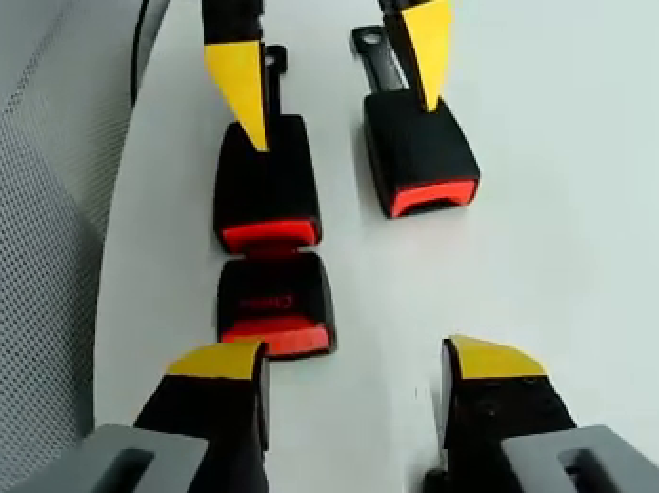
the spot at pixel x=155, y=33 camera distance - 29.3 cm.
range to the spot at pixel x=402, y=46 - 14.8 cm.
the spot at pixel x=360, y=271 camera distance - 20.1 cm.
the spot at pixel x=602, y=375 depth estimate - 17.1 cm.
farthest of the spot at pixel x=568, y=358 and the spot at pixel x=261, y=67 - The spot at pixel x=568, y=358.
distance from camera to the spot at pixel x=357, y=78 - 25.3 cm.
distance between the spot at pixel x=568, y=358 and the spot at pixel x=261, y=67 - 19.9 cm.
